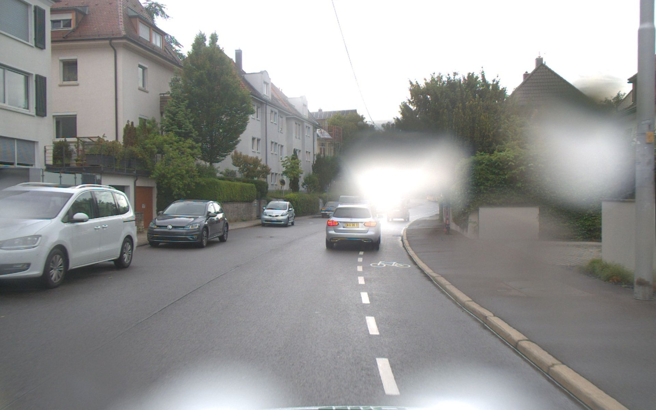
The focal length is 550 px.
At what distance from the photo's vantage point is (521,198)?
2147 cm

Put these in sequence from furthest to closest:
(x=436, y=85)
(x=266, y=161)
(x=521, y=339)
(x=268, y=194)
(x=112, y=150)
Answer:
(x=266, y=161) > (x=268, y=194) > (x=436, y=85) > (x=112, y=150) > (x=521, y=339)

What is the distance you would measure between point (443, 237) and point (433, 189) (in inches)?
531

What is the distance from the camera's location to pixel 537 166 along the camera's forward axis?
70.0ft

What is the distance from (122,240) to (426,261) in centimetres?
729

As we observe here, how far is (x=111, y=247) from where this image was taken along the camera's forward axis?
36.5 feet

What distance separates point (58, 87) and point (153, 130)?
5.98 metres

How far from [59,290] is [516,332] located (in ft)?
22.6

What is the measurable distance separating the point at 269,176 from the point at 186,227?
34.8 metres

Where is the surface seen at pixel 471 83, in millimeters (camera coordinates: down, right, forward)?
(-6721, 8219, 32836)

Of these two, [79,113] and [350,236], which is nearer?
[350,236]

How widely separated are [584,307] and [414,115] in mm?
22682

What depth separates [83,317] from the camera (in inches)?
267

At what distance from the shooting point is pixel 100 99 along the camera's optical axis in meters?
31.4

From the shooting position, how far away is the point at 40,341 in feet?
18.5

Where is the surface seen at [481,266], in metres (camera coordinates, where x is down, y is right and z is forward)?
(1.39, 3.34, 12.43)

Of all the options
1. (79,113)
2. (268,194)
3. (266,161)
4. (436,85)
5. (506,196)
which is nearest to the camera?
(506,196)

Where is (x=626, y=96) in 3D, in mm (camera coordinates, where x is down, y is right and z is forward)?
(-6033, 17754, 33365)

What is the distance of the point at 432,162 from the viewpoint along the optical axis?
97.4 feet

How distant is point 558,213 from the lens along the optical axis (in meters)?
21.3

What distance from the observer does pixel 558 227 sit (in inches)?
841

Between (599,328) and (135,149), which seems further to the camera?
(135,149)

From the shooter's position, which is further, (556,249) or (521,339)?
(556,249)
